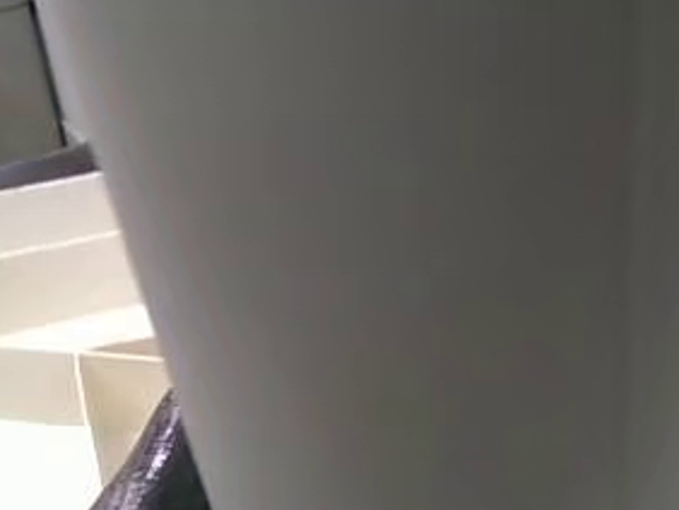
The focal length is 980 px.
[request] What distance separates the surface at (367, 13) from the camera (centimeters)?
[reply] 4.1 centimeters.
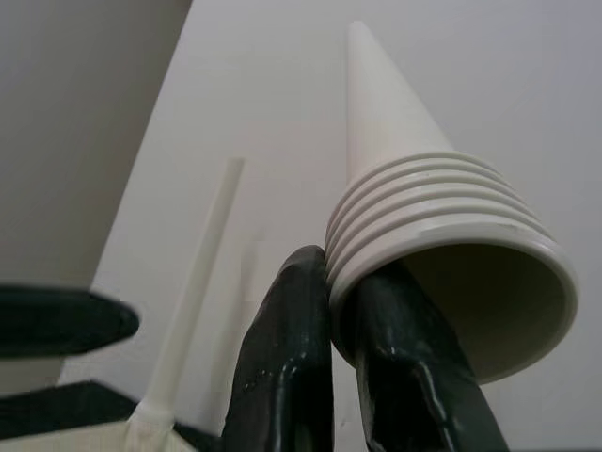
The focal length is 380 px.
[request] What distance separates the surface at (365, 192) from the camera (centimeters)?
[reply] 7.9 centimeters.
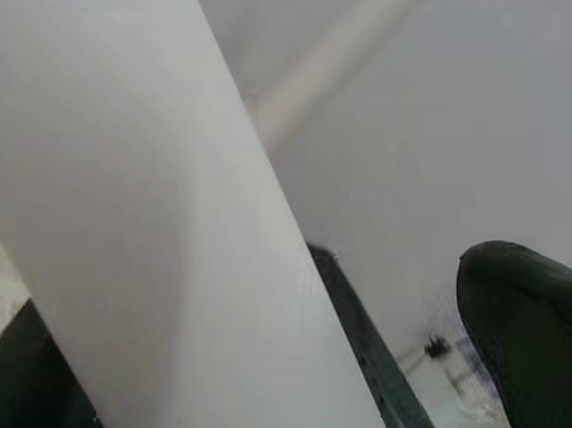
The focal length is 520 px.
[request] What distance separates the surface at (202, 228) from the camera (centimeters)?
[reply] 6.3 centimeters.
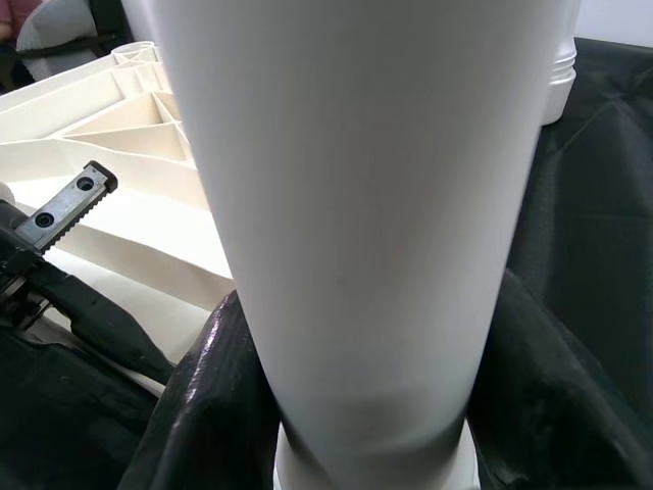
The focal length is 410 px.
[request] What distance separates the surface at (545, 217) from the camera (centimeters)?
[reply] 25.6 centimeters.
